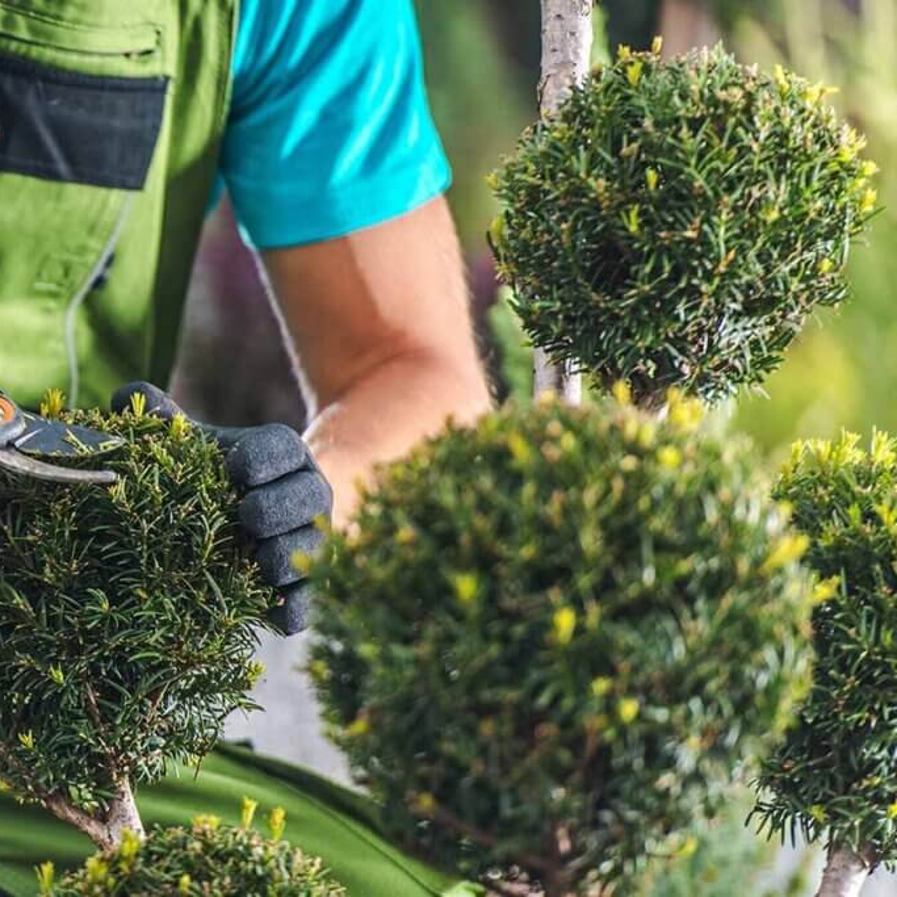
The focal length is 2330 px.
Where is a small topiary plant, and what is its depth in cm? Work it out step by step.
Position in the image: (679, 222)
Edge pixels: (515, 297), (862, 138)
Span in pixels = √((862 − 515)² + (297 − 138)²) = 382 px
Actual span ≈ 22.4 cm
Distance from the camera = focal length × actual span / span in pixels = 2330 × 22.4 / 382 = 136.6 cm
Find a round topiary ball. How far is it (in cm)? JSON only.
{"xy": [86, 616], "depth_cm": 137.8}
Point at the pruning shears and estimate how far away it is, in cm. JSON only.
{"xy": [46, 444], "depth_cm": 140.2}
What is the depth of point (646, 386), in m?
1.43
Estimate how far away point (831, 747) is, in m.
1.40
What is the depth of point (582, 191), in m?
1.36
